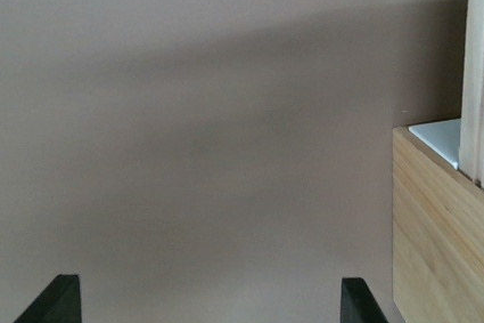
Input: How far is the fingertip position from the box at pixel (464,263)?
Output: Around 321 mm, I'd say.
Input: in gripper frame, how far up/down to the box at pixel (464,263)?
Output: The gripper should go 87 mm down.
